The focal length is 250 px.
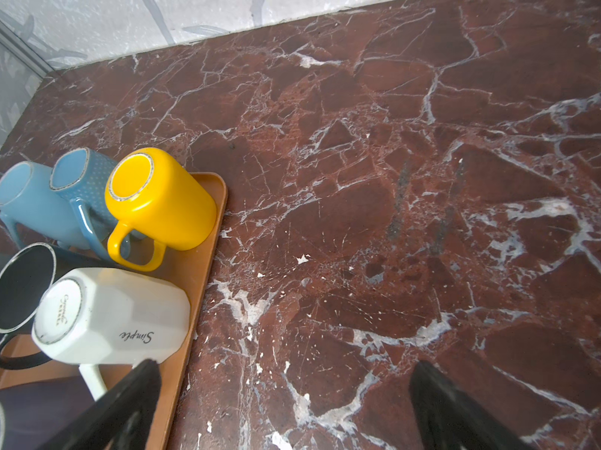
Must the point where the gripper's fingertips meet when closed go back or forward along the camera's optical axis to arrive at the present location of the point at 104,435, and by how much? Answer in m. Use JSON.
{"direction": "back", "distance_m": 0.033}

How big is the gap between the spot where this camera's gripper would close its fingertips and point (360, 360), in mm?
165

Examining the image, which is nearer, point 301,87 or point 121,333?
point 121,333

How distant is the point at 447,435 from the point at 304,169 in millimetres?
275

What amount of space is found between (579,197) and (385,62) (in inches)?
10.01

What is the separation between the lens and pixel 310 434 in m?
0.219

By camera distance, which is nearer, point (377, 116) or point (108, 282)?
point (108, 282)

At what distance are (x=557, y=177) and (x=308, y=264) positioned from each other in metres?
0.249

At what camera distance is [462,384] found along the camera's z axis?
0.214 metres

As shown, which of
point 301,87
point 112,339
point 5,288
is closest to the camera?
point 112,339

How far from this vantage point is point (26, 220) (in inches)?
10.74

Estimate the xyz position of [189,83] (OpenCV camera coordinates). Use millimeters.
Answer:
(-198, -236, 438)

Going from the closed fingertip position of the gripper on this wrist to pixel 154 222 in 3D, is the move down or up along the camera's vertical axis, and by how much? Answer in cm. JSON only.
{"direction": "up", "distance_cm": 5.3}

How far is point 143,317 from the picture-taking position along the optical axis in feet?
0.701

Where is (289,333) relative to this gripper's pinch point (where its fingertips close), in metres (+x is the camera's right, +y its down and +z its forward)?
(-0.003, 0.051, 0.159)

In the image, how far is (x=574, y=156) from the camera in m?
0.264

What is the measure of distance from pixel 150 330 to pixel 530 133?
41.8cm

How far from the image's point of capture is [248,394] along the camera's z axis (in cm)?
23.9

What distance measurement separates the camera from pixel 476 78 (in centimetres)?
32.0

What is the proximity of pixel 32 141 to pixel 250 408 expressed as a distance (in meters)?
0.658

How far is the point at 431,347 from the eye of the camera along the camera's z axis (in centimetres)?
22.7

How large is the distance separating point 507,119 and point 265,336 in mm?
336

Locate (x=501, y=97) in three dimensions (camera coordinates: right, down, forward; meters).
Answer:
(0.223, -0.134, 0.304)

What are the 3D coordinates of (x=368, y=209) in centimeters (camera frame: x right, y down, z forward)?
(7.3, -1.6, 28.6)

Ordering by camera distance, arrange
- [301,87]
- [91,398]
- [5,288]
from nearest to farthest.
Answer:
[5,288] → [91,398] → [301,87]

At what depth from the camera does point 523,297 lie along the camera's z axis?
9.01 inches

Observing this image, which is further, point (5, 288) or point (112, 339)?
point (5, 288)
